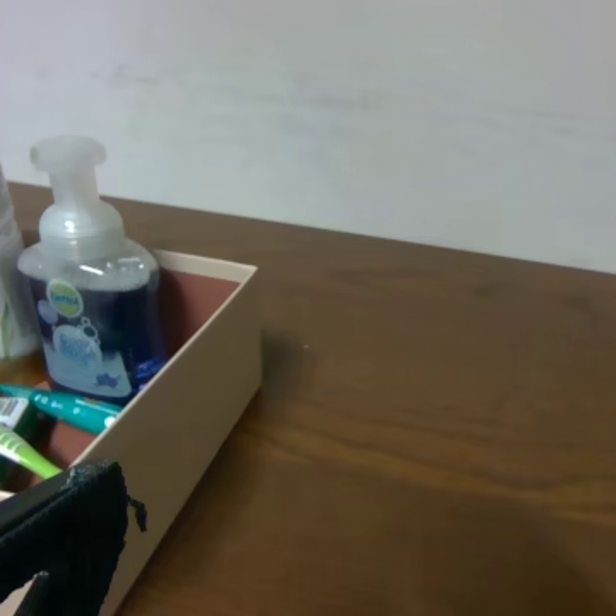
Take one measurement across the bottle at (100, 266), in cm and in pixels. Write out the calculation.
True size ~ 6.6 cm
Opposite edges: (29, 287), (149, 253)
Size in the image = sqrt((149 - 29)**2 + (287 - 253)**2) = 125 px
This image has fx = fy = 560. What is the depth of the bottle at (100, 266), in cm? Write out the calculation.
Depth = focal length * true size / size in the image = 560 * 6.6 / 125 = 29.6 cm
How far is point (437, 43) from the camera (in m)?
0.510
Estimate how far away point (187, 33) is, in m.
0.554
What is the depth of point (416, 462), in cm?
33.7
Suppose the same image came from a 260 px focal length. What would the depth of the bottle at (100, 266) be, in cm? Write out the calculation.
Depth = focal length * true size / size in the image = 260 * 6.6 / 125 = 13.7 cm
